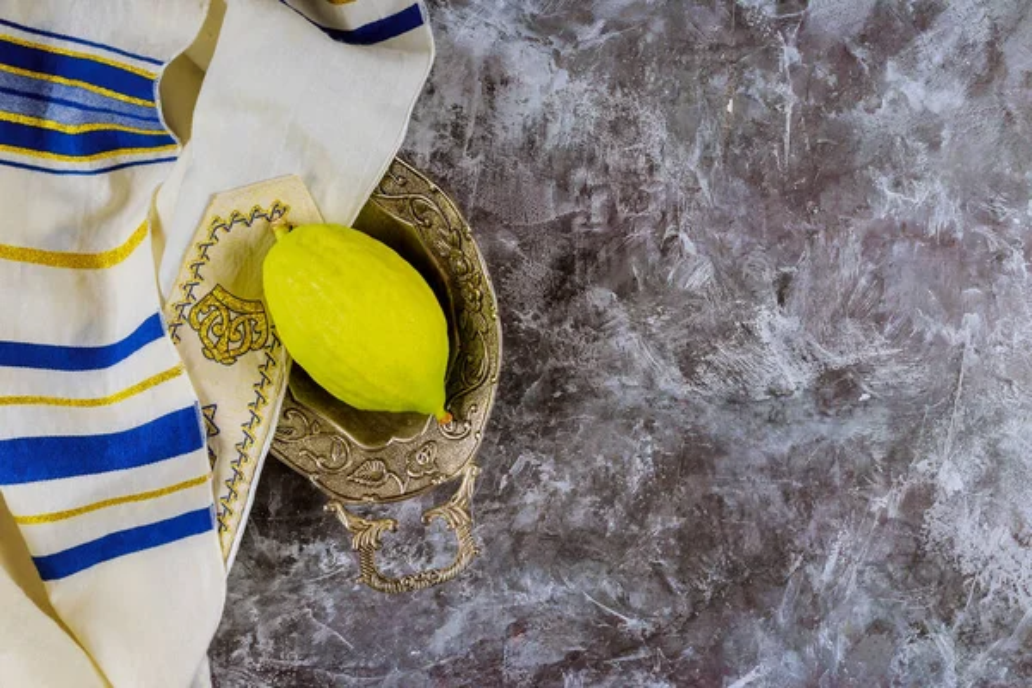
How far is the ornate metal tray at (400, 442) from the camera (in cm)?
65.4
